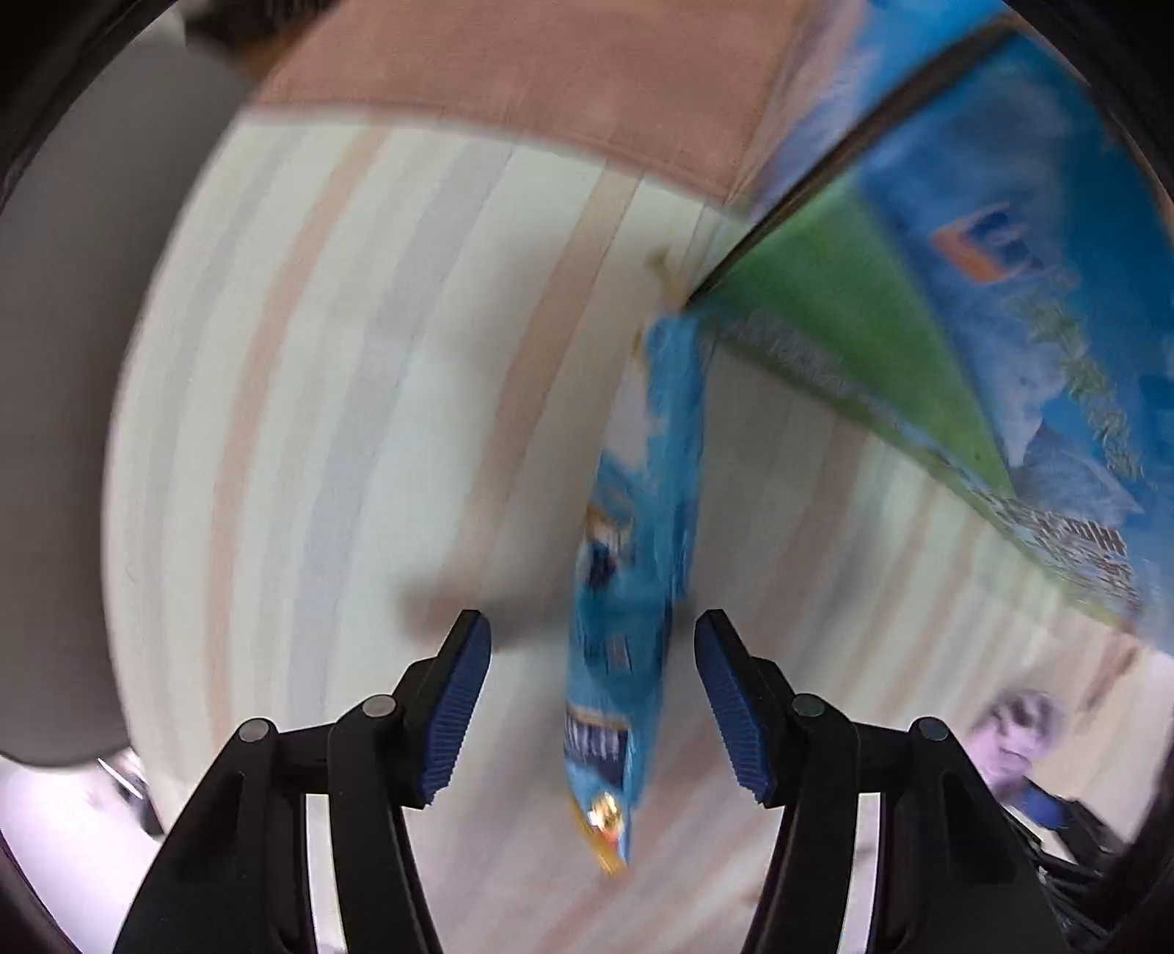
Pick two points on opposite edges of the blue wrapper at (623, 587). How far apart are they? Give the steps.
Actual size ≈ 2.4 cm
Opposite edges: (576, 578), (680, 598)
Size in pixels = √((680 − 576)² + (598 − 578)²) = 106 px
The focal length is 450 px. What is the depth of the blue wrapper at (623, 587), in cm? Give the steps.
Depth = focal length × actual size / size in pixels = 450 × 2.4 / 106 = 10.2 cm
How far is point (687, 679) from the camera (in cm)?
12.5
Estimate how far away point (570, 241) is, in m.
0.10
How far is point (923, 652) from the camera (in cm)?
13.6
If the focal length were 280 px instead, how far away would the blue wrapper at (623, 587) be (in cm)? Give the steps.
Depth = focal length × actual size / size in pixels = 280 × 2.4 / 106 = 6.3 cm
